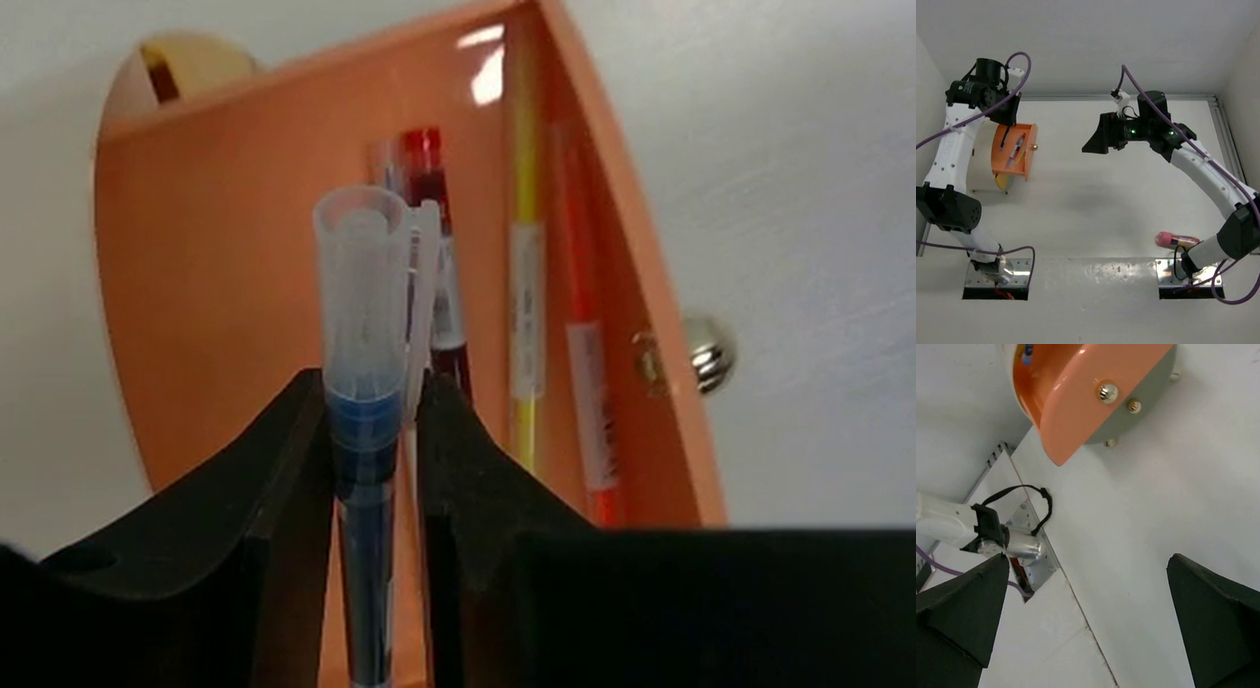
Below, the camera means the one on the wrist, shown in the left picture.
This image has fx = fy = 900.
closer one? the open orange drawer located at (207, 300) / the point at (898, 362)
The open orange drawer located at (207, 300).

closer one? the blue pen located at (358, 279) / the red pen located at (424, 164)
The blue pen.

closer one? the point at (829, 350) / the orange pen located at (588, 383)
The orange pen located at (588, 383).

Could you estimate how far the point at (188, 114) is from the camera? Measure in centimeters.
21.7 centimeters.

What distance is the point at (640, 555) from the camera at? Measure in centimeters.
3.4 centimeters.

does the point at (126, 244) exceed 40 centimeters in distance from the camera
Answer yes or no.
No.

